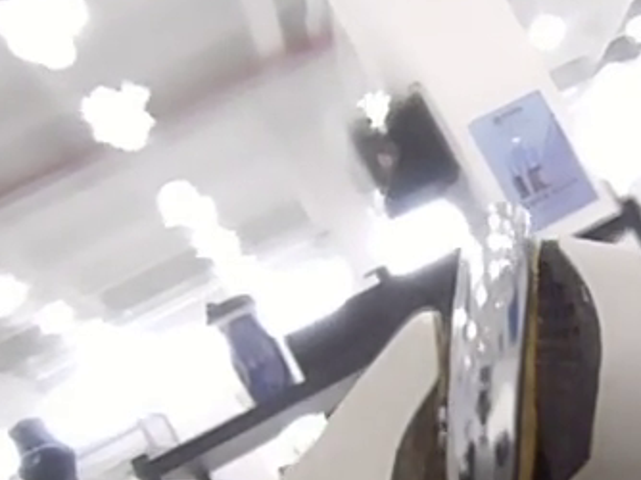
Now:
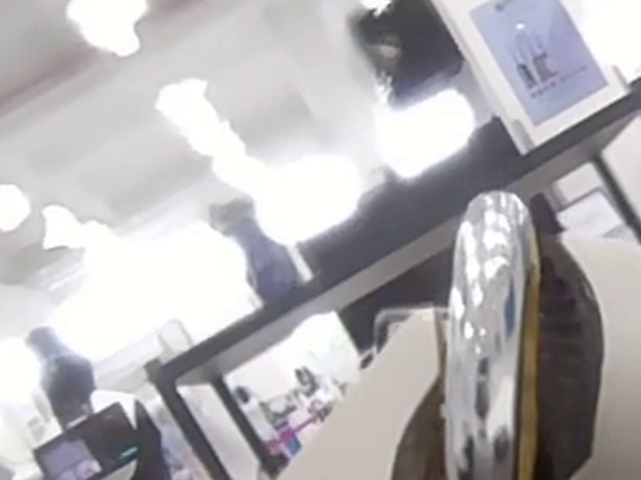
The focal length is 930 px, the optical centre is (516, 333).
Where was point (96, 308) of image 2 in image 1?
[83, 400]
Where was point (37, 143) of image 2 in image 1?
[36, 233]
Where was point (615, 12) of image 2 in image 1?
[607, 130]
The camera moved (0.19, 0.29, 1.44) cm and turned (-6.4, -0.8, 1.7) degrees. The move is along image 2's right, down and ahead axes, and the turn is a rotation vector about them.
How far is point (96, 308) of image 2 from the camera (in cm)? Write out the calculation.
Match in image 1: (83, 400)
Lens distortion: small
Corrected for the turn = (83, 400) rotated by (6.4, 0.8, -1.7) degrees = (100, 308)
Shift in x = 100 - 96 = 4 px, too small to triangulate
Depth ~ 624.8 cm
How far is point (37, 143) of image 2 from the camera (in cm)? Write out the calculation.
Match in image 1: (36, 233)
Lens distortion: too large to triangulate
Depth ~ 540.3 cm
